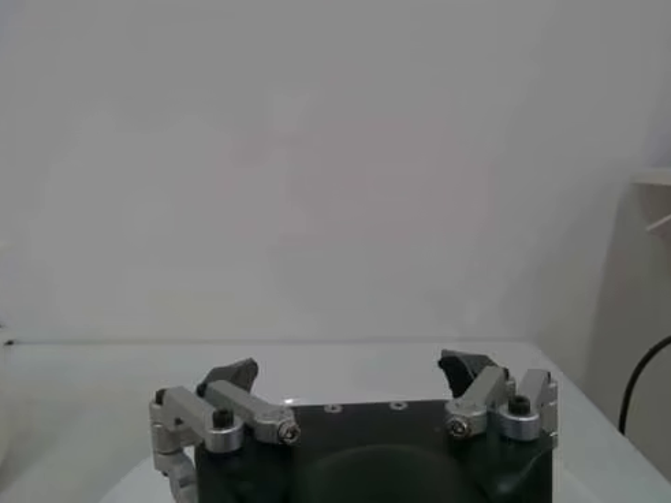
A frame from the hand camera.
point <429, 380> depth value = 49.2 cm.
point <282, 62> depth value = 52.4 cm.
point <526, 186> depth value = 54.5 cm.
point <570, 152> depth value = 53.1 cm.
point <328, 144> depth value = 54.4 cm.
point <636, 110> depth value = 51.5 cm.
